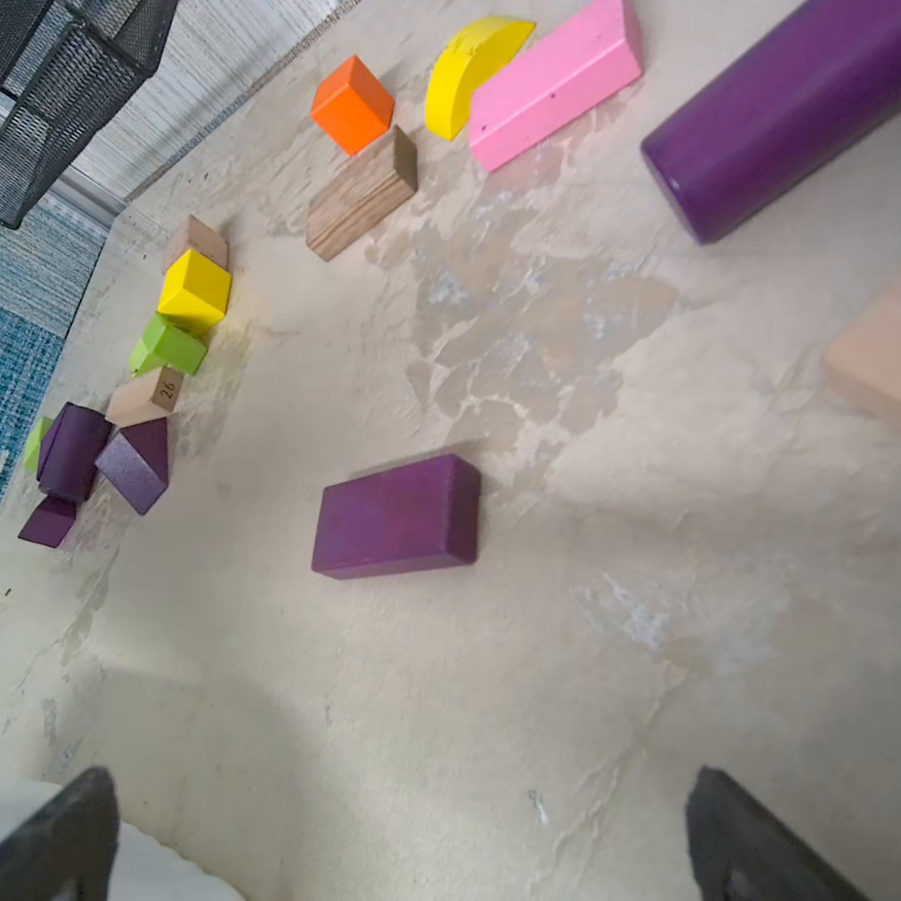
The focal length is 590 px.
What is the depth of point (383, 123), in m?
0.30
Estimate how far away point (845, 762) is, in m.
0.11
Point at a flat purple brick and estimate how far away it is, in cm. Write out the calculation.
Location: (396, 515)
Edge pixels: (389, 467), (402, 573)
Span in pixels = sqrt((402 - 389)**2 + (573 - 467)**2) = 107 px
Actual span ~ 3.2 cm
Depth = focal length * actual span / span in pixels = 590 * 3.2 / 107 = 17.6 cm
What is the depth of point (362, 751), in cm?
18.0
